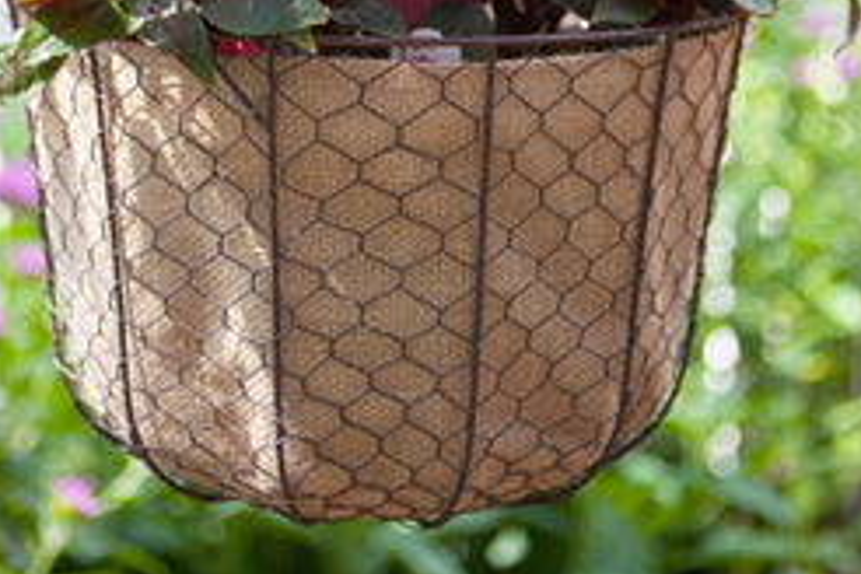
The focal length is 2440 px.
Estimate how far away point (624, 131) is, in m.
1.117
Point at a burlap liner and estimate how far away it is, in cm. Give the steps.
Location: (383, 260)
Edges: (54, 288), (698, 239)
Size in the image = √((698 − 54)² + (288 − 239)²) = 646 px
Physical size ≈ 29.6 cm
Depth = focal length × physical size / size in the image = 2440 × 29.6 / 646 = 111.8 cm
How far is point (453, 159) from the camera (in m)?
1.080
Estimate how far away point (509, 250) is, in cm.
110.6
